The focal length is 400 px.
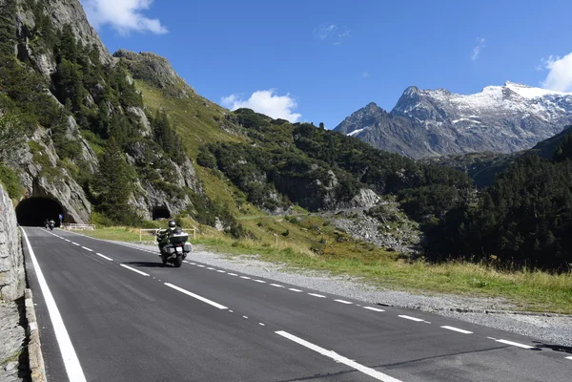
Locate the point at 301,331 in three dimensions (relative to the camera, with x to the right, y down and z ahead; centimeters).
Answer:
(27, 237, 679)

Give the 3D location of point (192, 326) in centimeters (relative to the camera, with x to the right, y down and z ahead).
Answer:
(-168, 241, 719)

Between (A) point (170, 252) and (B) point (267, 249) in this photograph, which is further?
(B) point (267, 249)

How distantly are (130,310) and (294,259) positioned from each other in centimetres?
1250

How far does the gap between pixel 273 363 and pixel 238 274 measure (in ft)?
30.7

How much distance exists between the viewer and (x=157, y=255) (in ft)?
69.4

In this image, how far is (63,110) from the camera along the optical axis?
76062mm

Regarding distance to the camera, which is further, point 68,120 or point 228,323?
point 68,120

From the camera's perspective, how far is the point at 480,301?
999 centimetres

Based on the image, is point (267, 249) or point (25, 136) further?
point (25, 136)

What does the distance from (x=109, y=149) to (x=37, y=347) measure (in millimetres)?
76289

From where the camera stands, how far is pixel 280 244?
1043 inches

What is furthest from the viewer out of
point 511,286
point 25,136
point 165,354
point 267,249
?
point 25,136

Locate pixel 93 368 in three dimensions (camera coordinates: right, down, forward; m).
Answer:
(-2.47, 2.28, 5.17)

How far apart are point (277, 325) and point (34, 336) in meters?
3.85

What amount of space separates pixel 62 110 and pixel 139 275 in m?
74.8

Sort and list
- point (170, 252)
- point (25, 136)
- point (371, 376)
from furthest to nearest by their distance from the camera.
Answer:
1. point (25, 136)
2. point (170, 252)
3. point (371, 376)

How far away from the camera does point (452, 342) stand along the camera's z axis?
622cm

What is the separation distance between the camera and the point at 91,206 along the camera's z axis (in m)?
67.6

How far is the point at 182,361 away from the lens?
211 inches

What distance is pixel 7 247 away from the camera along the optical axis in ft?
31.0

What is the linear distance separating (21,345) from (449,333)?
680 cm

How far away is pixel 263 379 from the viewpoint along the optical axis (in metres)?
4.70
